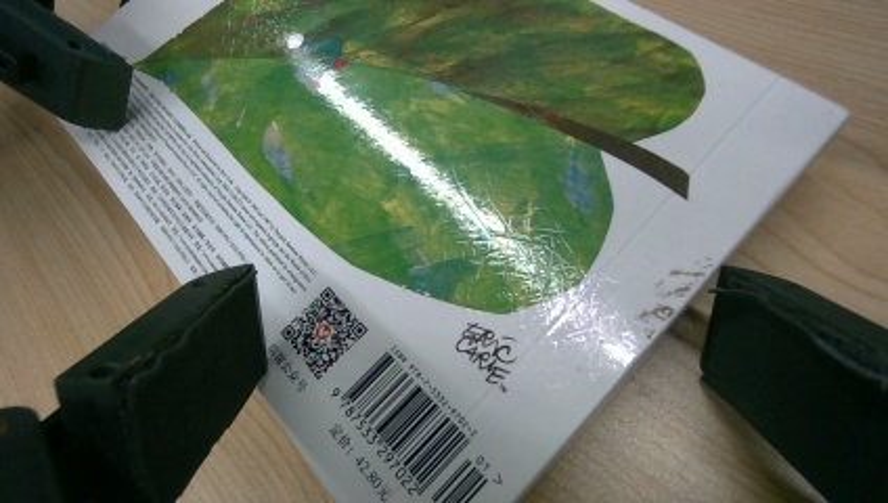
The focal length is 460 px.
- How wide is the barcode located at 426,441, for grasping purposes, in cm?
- My estimate is 1.0 cm.
